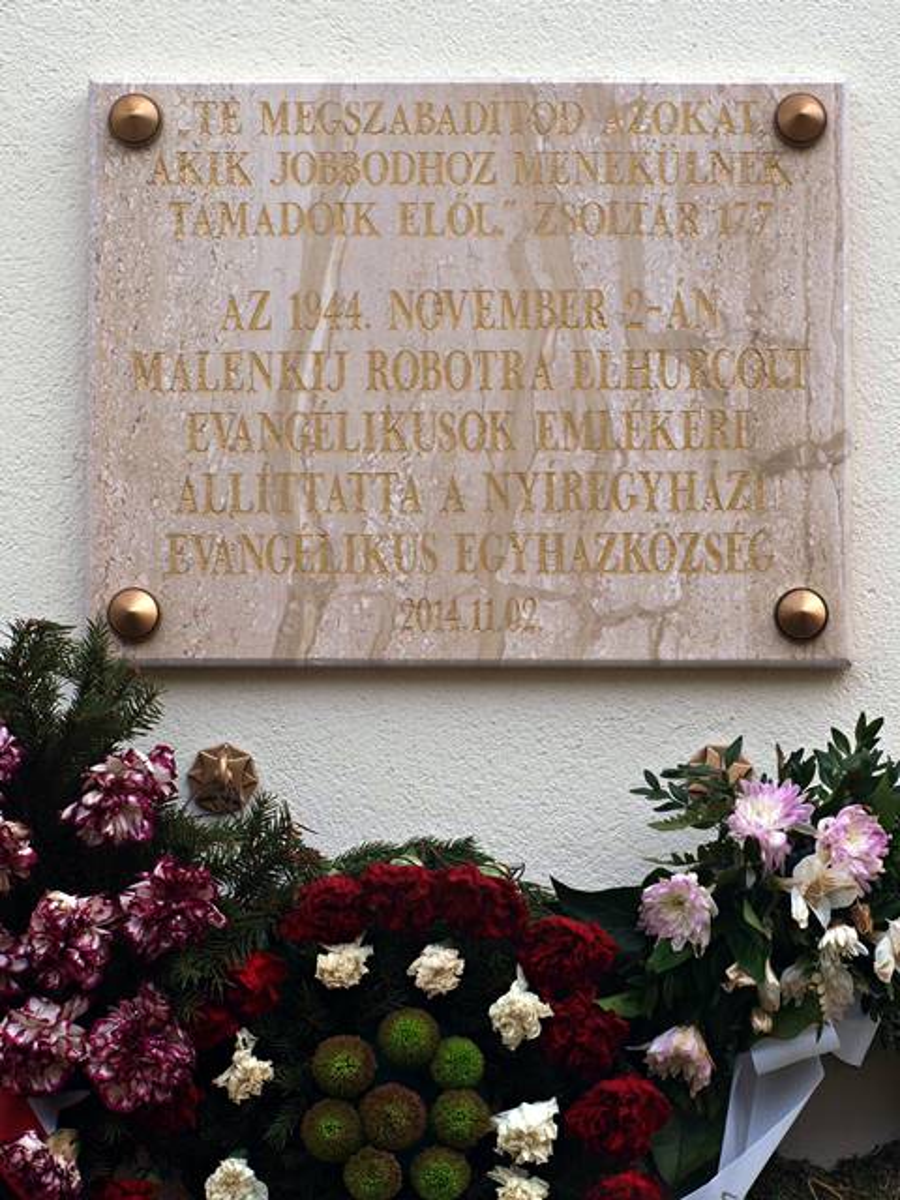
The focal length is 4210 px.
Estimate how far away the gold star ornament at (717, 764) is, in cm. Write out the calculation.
Edge pixels: (690, 764), (751, 764)
Actual span ≈ 4.9 cm
Span in the image = 751 − 690 = 61 px
Distance from the camera = focal length × actual span / span in the image = 4210 × 4.9 / 61 = 338.2 cm
